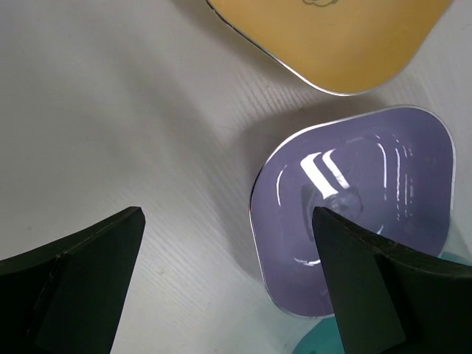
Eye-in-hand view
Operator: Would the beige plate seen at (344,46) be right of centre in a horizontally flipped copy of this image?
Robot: No
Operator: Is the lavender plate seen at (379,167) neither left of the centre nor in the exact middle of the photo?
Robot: Yes
